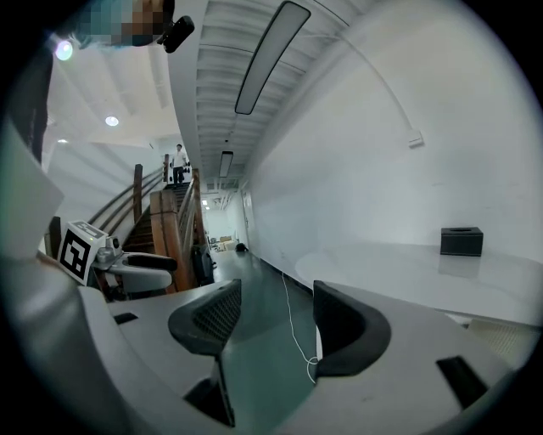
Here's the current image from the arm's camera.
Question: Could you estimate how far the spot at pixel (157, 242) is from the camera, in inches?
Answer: 27.1 inches.

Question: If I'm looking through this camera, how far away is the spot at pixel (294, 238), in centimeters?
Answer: 168.0 centimeters.

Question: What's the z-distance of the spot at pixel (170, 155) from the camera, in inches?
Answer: 166.3 inches.

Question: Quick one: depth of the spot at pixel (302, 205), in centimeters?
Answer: 146.0 centimeters.

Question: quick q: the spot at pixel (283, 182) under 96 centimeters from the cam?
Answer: No.

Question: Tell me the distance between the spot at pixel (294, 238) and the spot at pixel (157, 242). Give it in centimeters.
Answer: 146.2 centimeters.

